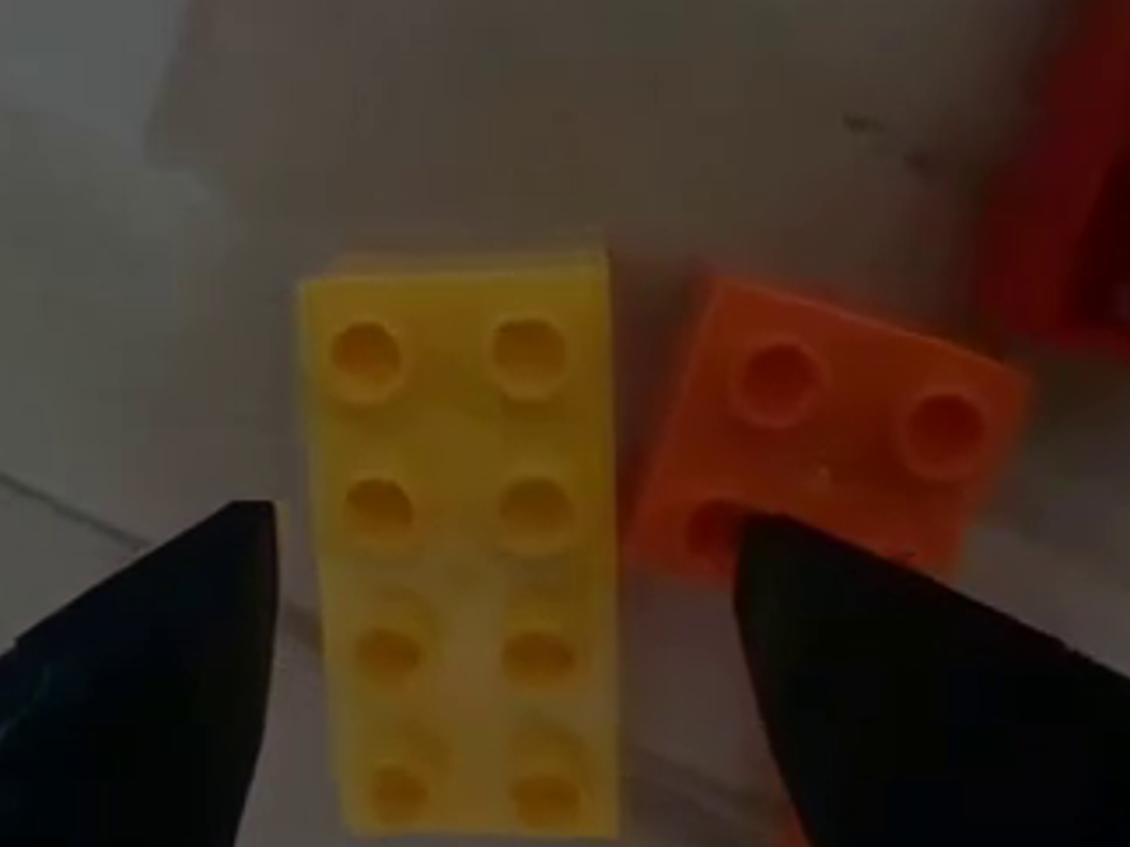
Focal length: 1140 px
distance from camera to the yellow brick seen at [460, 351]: 11.1 centimetres
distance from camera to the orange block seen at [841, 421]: 11.1 centimetres
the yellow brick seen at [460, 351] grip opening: 3.1 centimetres
